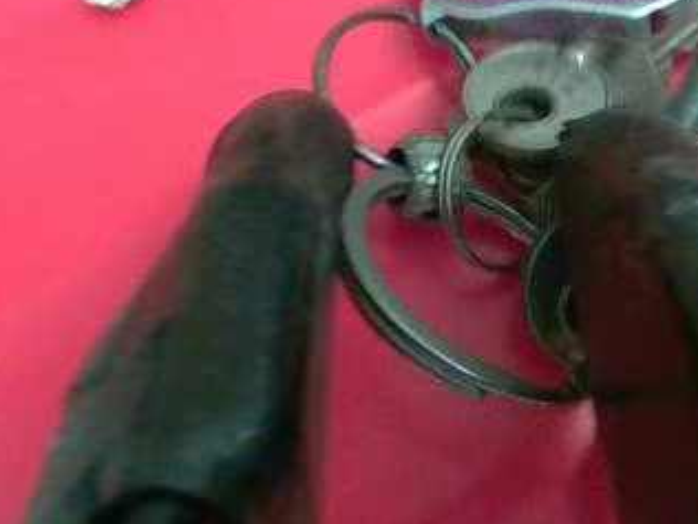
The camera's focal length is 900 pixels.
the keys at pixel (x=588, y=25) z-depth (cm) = 11.1
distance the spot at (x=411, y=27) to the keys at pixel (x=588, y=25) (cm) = 2.9
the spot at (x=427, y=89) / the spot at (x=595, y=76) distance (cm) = 2.6
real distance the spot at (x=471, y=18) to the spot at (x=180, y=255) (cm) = 6.5
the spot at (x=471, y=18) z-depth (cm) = 11.9
